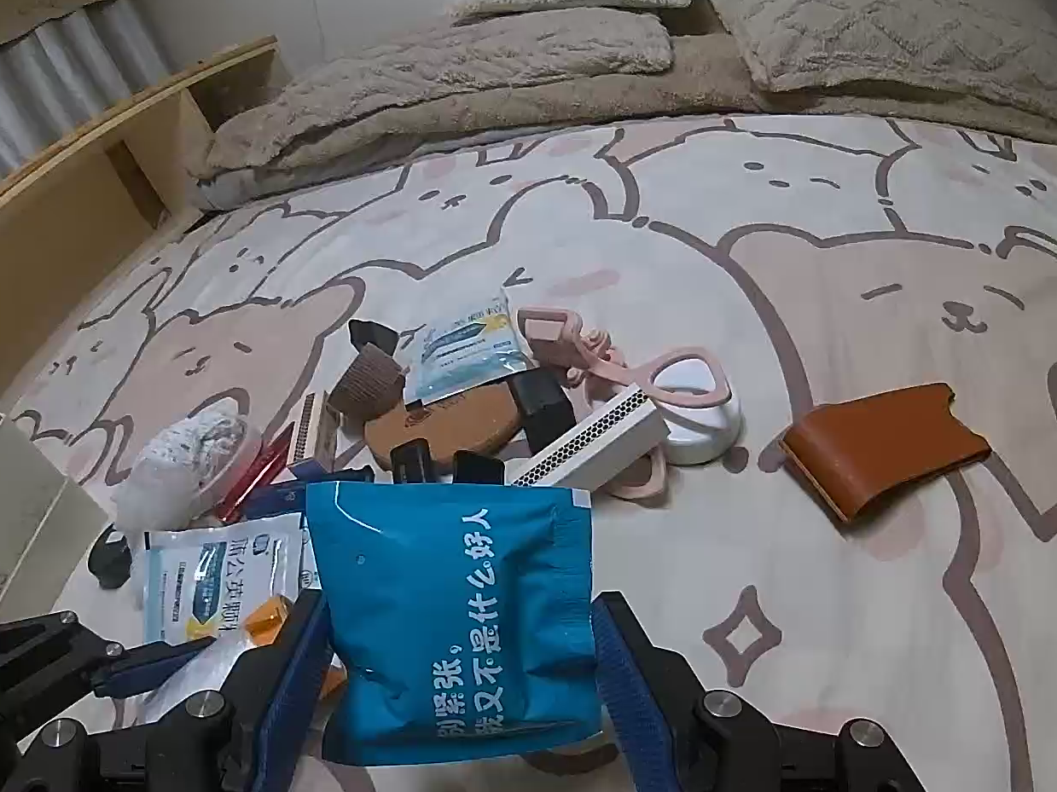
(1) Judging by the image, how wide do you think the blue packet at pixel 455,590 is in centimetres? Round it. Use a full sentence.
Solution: The blue packet at pixel 455,590 is approximately 6 centimeters in width.
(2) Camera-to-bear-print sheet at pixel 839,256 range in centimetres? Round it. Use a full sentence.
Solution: Relative to the camera, the bear-print sheet sits at a depth of 26 centimeters.
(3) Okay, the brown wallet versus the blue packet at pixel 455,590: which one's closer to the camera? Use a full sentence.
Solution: Comparing the brown wallet and the blue packet at pixel 455,590, the smaller distance from the camera belongs to the blue packet.
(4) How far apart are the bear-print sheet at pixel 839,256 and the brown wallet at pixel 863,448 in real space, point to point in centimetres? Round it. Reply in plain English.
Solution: Straight-line distance, the bear-print sheet at pixel 839,256 to the brown wallet at pixel 863,448: 18 centimeters.
